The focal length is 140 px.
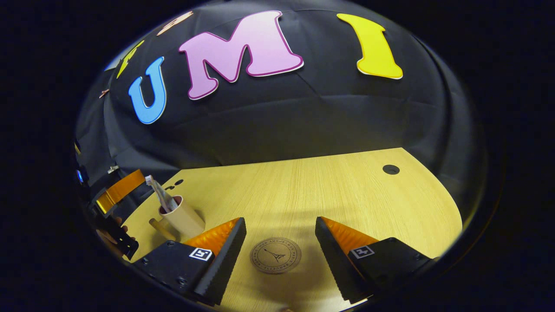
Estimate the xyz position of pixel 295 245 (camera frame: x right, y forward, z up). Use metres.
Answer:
(0.029, 0.193, -0.163)

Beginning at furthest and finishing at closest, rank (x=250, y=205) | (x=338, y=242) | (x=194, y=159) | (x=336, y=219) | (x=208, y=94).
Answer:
(x=194, y=159) → (x=208, y=94) → (x=250, y=205) → (x=336, y=219) → (x=338, y=242)

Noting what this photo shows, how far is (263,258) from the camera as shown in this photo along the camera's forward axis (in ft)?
0.575

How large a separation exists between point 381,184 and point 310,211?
195mm

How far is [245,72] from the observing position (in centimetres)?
30.3

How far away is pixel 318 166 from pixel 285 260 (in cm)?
31.8

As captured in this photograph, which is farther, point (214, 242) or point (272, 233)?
point (272, 233)

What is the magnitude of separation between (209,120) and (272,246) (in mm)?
444

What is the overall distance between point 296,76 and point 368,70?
8.68 inches

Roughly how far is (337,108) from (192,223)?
0.502 metres

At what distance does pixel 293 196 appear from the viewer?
315mm

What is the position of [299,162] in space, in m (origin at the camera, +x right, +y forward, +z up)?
(0.075, 0.471, -0.009)

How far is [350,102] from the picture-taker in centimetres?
33.5

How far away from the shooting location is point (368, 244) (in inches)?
2.80

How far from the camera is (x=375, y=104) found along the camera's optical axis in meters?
0.317

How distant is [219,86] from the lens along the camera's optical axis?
330 mm

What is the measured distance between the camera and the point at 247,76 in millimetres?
312

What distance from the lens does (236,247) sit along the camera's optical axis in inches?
3.89

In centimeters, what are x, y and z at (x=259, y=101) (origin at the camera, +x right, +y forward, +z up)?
(-5.4, 36.4, 19.0)

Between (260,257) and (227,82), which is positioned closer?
(260,257)

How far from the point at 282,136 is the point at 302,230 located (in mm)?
320

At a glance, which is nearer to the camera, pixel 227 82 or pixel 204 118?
pixel 227 82

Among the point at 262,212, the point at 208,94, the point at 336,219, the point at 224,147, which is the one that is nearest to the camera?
the point at 336,219
